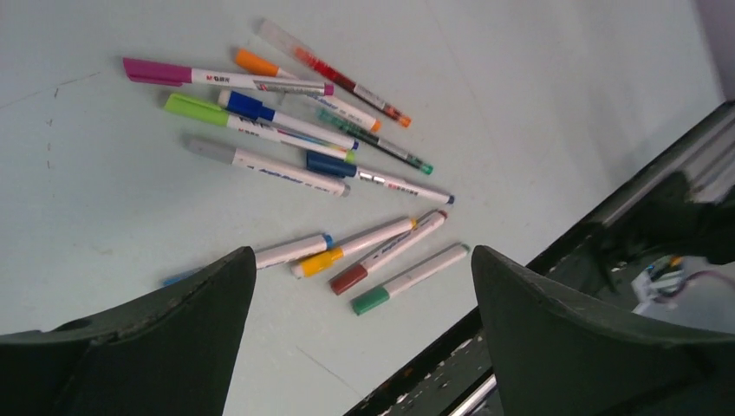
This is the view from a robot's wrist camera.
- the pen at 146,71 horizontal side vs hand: Left
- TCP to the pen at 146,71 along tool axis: 14 cm
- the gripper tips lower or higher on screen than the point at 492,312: Higher
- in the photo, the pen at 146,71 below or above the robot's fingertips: Above
